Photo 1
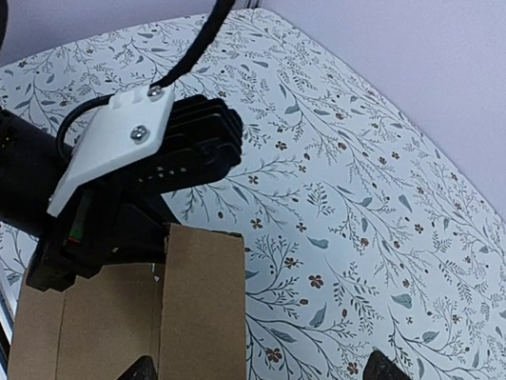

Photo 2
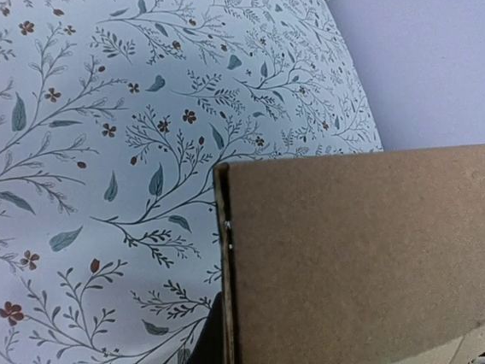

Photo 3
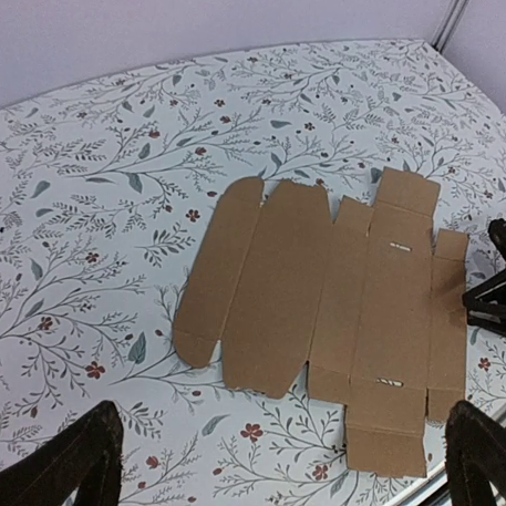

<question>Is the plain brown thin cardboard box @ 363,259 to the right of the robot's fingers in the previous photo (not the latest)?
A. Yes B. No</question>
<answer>A</answer>
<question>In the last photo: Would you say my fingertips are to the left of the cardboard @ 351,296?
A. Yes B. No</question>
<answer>A</answer>
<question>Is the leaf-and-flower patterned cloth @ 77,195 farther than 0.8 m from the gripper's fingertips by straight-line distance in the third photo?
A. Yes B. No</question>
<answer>B</answer>
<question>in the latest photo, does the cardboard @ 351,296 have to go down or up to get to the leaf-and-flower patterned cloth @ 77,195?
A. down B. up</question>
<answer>B</answer>
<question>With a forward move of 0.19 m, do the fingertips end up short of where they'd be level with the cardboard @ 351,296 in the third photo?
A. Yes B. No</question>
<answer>A</answer>
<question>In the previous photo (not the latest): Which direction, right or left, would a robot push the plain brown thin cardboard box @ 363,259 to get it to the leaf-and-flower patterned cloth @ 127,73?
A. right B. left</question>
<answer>B</answer>
